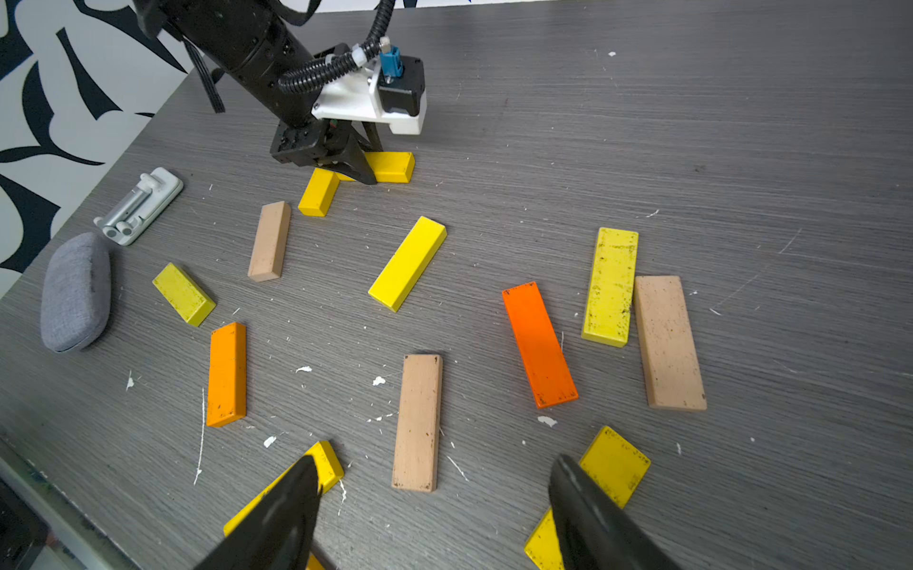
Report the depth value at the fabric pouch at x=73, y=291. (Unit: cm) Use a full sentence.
The estimated depth of the fabric pouch at x=73, y=291 from the camera is 37.6 centimetres.
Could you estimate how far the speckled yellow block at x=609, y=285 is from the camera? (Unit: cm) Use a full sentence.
The depth of the speckled yellow block at x=609, y=285 is 24.3 centimetres.
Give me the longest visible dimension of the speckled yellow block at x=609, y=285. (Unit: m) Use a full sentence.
The overall length of the speckled yellow block at x=609, y=285 works out to 0.089 metres.
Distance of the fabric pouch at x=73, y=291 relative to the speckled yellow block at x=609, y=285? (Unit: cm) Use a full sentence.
A string stretched from the speckled yellow block at x=609, y=285 to the fabric pouch at x=73, y=291 would measure 57.9 centimetres.
